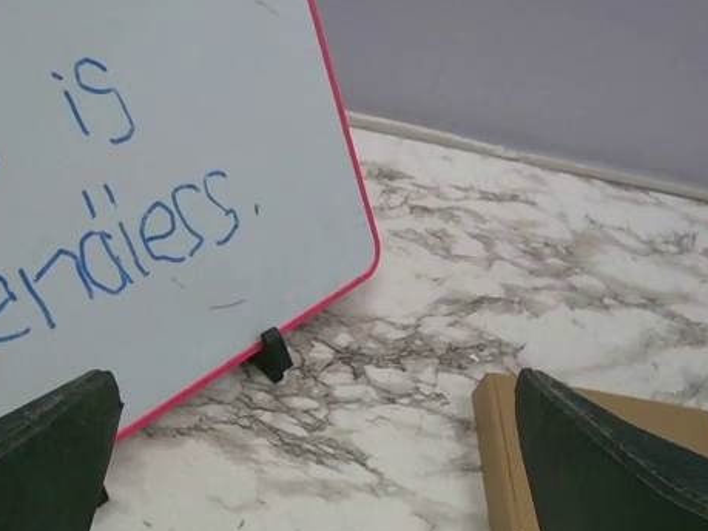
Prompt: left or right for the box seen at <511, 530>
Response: right

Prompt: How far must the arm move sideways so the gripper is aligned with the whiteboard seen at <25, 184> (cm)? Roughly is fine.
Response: left 16 centimeters

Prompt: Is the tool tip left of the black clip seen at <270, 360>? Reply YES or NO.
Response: NO

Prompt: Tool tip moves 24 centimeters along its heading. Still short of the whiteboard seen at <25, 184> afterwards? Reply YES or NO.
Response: NO

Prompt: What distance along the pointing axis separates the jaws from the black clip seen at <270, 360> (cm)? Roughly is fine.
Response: ~19 centimeters

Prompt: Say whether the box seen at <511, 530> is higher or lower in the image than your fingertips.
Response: lower

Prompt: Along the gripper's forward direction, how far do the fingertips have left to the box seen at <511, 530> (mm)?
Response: ~79 millimeters

